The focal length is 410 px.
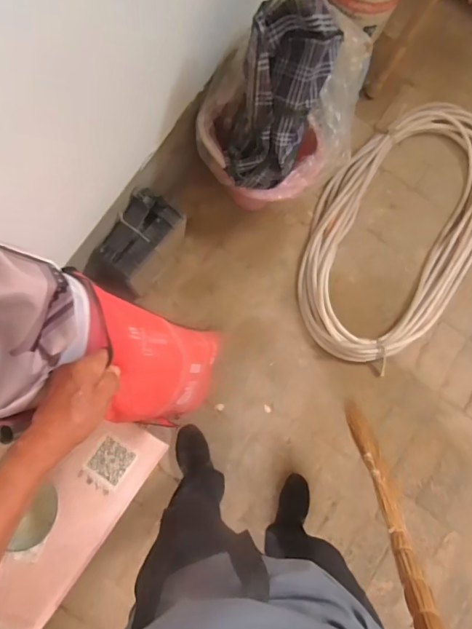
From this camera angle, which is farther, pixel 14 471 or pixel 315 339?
pixel 315 339

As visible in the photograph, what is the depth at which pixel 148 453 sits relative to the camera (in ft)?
3.477

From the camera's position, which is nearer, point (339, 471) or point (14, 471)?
point (14, 471)

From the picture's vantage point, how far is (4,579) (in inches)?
37.81

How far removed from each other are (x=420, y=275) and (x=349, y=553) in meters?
0.982

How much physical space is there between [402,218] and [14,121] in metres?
1.261

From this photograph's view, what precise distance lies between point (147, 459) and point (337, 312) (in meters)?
0.806

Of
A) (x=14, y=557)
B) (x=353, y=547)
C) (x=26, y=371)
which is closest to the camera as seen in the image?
(x=26, y=371)

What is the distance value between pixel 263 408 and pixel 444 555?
2.595ft

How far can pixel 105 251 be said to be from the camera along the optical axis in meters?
1.186

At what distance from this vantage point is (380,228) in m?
1.462

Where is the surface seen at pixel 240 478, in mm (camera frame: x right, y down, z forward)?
(15, 539, 1332)

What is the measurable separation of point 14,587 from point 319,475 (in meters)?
0.893

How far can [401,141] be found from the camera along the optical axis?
59.88 inches

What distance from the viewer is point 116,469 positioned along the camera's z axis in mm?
1039

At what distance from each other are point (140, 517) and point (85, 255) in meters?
0.807

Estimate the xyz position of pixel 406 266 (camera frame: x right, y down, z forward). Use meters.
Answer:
(0.631, -0.176, 1.507)

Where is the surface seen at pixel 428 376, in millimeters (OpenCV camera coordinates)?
(695, 221, 1445)

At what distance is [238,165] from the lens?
1191mm

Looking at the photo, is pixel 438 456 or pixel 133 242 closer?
pixel 133 242

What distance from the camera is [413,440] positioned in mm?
1410

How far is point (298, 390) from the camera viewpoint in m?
1.374

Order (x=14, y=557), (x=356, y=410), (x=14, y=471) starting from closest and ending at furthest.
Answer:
(x=14, y=471) < (x=14, y=557) < (x=356, y=410)
